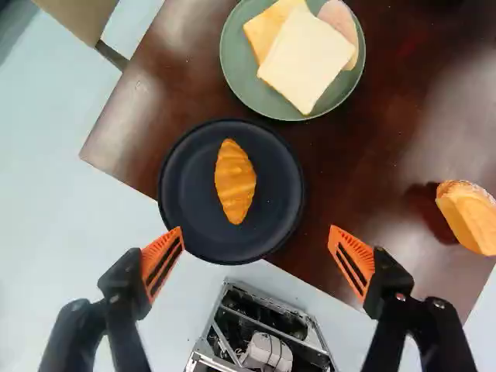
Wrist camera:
### Which would be easier to squeeze onto a nearly full shelf, the croissant or the black plate at (190,205)?
the croissant

### If I'm setting the black plate at (190,205) down, will it need more room than the croissant?
yes

